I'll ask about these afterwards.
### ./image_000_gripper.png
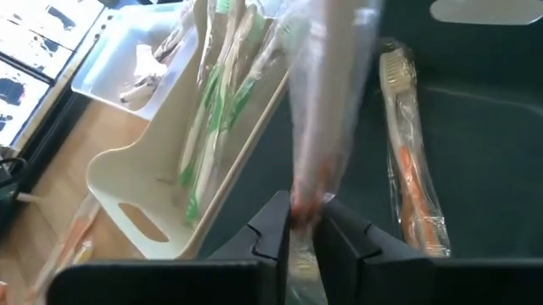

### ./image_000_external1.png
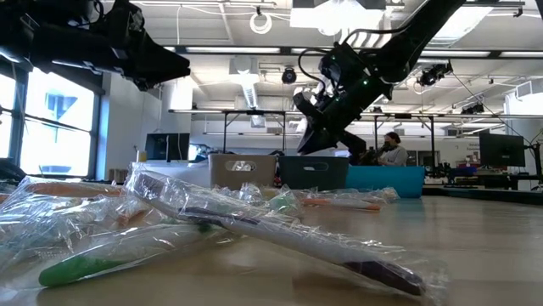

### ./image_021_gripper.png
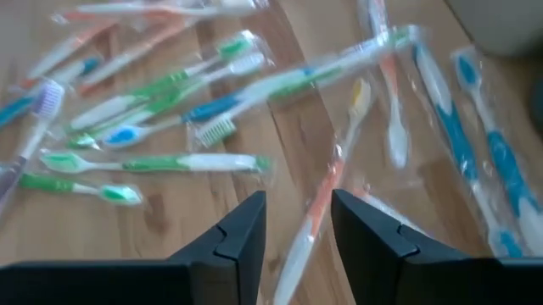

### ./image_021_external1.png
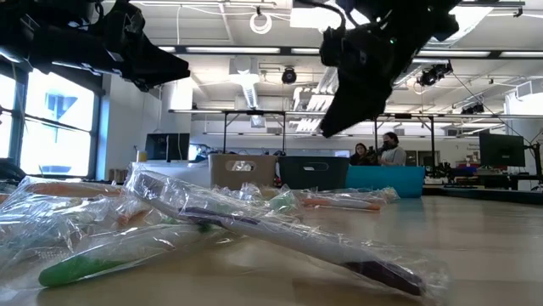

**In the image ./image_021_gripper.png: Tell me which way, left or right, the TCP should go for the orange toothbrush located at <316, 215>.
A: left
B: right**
B

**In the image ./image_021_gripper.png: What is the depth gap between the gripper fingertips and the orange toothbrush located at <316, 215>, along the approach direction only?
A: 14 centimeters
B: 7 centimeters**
B

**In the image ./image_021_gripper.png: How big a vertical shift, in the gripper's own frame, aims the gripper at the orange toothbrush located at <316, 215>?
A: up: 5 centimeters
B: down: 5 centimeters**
B

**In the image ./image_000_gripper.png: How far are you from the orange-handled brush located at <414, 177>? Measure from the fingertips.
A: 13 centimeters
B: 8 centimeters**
B

